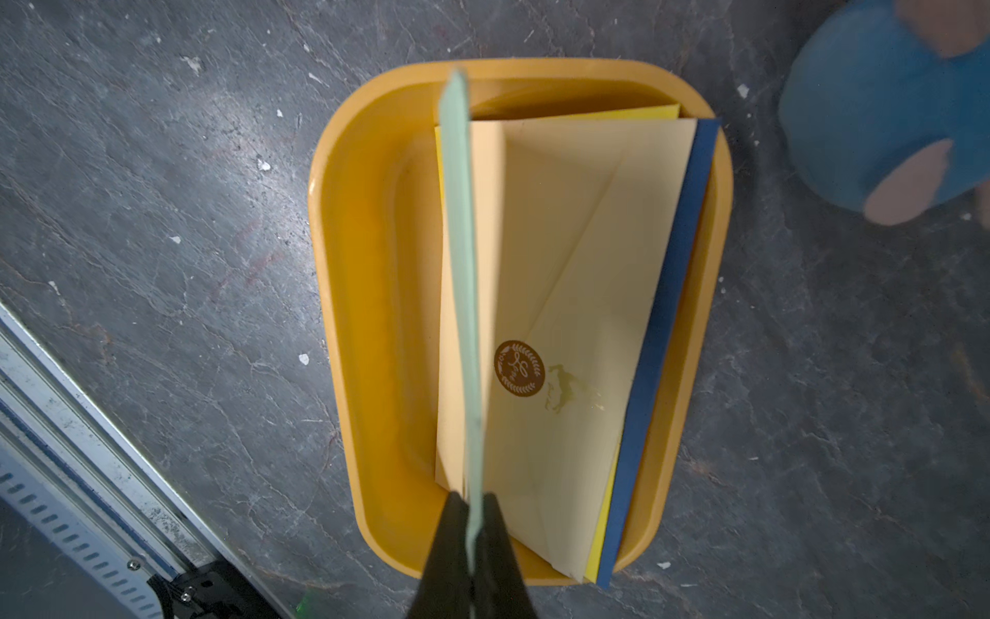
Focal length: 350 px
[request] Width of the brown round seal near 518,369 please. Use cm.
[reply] 2.8
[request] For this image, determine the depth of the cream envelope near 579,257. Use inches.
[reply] 5.7
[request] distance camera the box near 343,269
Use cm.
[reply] 15.7
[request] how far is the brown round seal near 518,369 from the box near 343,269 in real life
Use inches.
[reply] 3.7
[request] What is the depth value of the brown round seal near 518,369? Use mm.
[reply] 174
